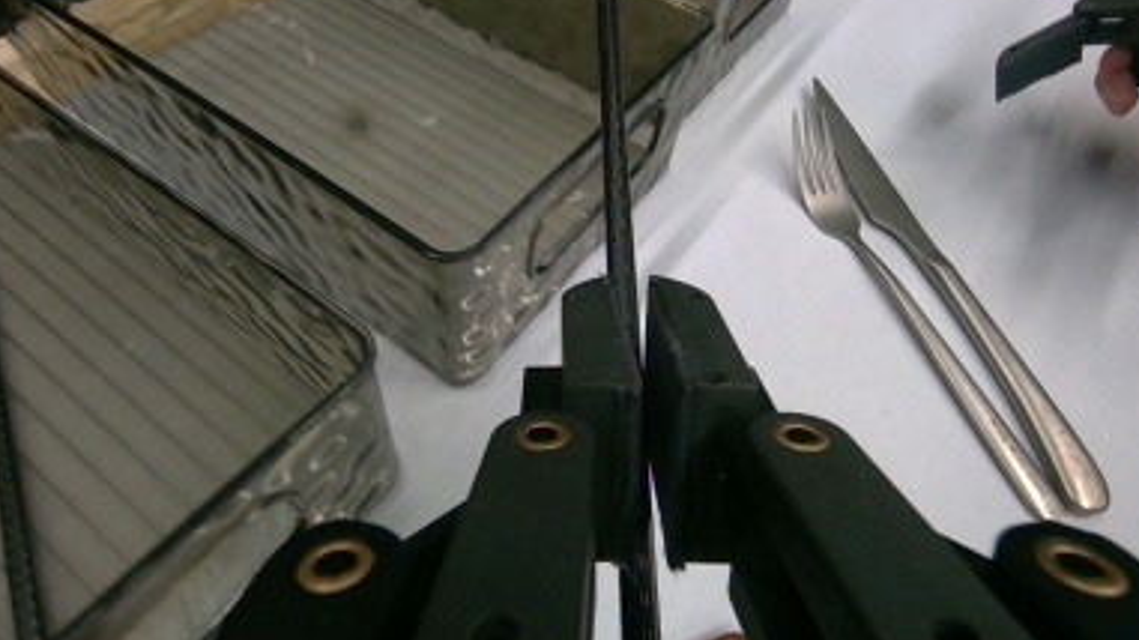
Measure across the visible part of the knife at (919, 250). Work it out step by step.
Real size ~ 20.9 cm
Edges: (820, 107), (1099, 510)
Apparent size = sqrt((1099 - 820)**2 + (510 - 107)**2) = 490 px
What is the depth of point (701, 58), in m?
0.250
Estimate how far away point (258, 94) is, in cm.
30.6
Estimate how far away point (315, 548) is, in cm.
5.8
